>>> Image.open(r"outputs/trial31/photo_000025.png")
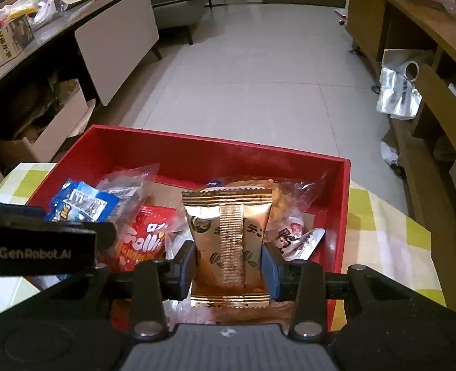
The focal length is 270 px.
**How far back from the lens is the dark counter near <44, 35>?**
Measured from the camera, the dark counter near <44, 35> is 51.8 cm away.

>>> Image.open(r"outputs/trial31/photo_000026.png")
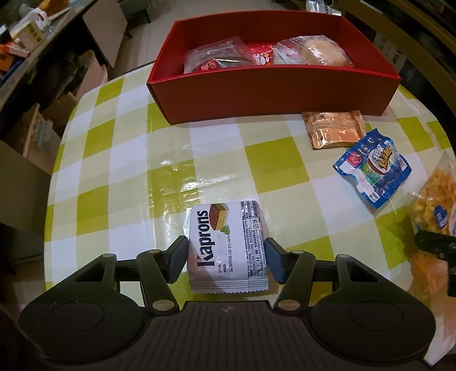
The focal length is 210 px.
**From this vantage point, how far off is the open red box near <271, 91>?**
The distance from the camera to the open red box near <271, 91> comes out to 19.8 cm.

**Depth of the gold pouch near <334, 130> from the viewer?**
The gold pouch near <334, 130> sits 20.4 cm from the camera.

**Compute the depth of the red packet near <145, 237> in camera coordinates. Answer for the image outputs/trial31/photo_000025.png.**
The scene depth at the red packet near <145, 237> is 23.6 cm.

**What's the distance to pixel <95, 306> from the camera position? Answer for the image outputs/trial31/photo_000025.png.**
Seen from the camera, pixel <95, 306> lies at a depth of 6.0 cm.

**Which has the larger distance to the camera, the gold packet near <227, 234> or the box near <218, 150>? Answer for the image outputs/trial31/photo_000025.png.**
When the gold packet near <227, 234> and the box near <218, 150> are compared by camera distance, the farther is the box.

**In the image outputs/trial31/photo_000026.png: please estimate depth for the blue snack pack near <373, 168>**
The blue snack pack near <373, 168> lies at roughly 17.7 cm from the camera.

